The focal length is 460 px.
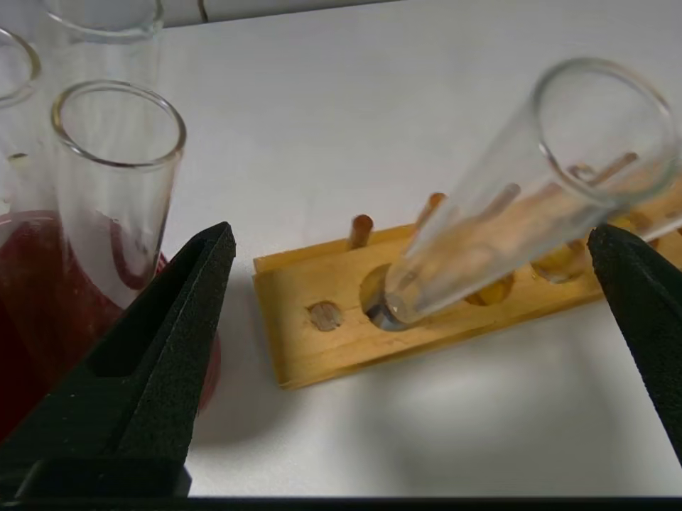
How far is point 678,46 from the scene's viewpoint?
297 mm

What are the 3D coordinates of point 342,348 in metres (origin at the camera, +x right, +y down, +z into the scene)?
(0.001, 0.028, 0.139)

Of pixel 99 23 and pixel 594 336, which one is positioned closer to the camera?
pixel 594 336

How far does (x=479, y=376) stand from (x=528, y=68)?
0.197 m

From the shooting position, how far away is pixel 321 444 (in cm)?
21.2

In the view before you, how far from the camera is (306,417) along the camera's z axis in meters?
0.215

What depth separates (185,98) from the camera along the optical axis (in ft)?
0.867

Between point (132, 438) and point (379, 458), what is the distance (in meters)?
0.163

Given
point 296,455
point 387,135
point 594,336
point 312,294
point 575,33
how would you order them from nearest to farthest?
point 312,294, point 296,455, point 594,336, point 387,135, point 575,33

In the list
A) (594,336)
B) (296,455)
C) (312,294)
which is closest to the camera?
(312,294)

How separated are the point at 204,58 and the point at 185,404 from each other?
0.237 meters

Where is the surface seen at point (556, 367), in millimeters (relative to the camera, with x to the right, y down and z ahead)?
(111, 58, 226)

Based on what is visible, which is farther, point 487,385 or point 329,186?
point 329,186

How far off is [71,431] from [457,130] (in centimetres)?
24.7

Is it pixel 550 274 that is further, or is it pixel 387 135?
pixel 387 135

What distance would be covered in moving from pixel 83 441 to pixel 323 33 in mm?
274

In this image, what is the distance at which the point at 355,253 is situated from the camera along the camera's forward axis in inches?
5.80

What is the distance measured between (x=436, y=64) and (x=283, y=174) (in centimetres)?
12.1

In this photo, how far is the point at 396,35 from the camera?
286mm

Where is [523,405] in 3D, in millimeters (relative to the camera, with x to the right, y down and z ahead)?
(90, 74, 220)

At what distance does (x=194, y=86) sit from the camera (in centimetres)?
26.7

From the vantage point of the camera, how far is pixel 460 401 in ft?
0.721

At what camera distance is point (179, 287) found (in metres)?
0.098
